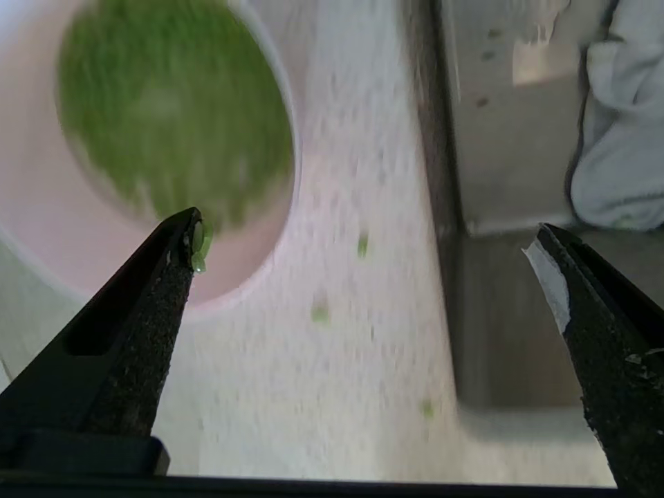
sensor-to-sink seen at column 493, row 310 distance: 29.1 centimetres.
camera depth of point column 130, row 134: 19.8 centimetres.
farther from viewpoint point column 420, row 195 vs point column 460, row 63: Point column 460, row 63.
nearer the camera, point column 212, row 423 or point column 235, row 21: Point column 235, row 21.
point column 1, row 66 camera depth: 17.3 centimetres.
point column 135, row 31 camera range: 18.2 centimetres.
Euclidean distance the sink seen at column 493, row 310 to point column 235, row 21: 22.7 centimetres.
distance from point column 420, row 195 to point column 1, row 66: 17.4 centimetres.
